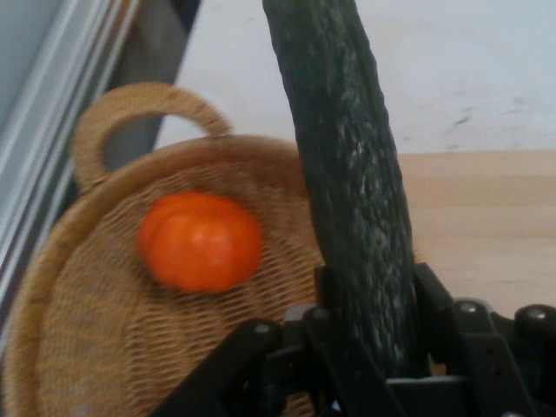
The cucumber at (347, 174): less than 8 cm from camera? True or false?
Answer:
False
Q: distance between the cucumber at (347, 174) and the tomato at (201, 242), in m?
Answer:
~0.174 m
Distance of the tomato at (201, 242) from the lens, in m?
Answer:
~0.318 m
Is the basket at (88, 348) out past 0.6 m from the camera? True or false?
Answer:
False
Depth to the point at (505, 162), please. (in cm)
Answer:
~38.4 cm
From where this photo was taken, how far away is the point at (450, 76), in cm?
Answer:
~43.0 cm
